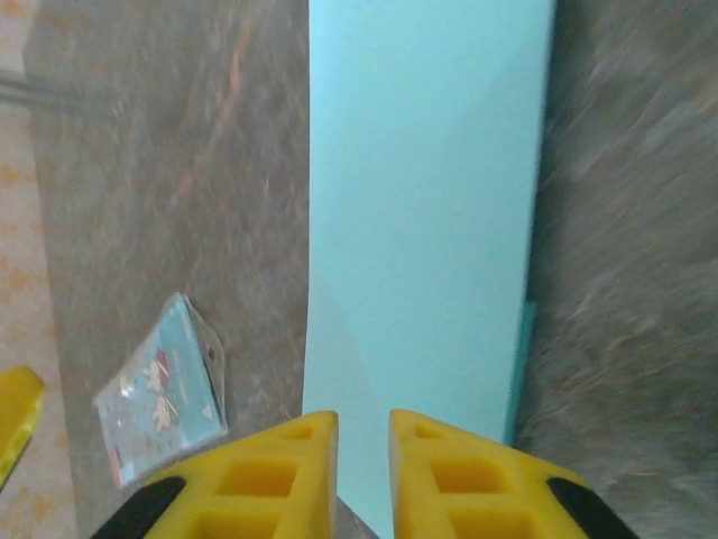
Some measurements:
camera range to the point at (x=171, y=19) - 0.265 metres
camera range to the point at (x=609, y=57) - 0.106 metres
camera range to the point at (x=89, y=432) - 0.437 metres
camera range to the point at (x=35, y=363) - 0.535 metres
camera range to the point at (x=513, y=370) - 0.125 metres
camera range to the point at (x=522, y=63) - 0.119 metres
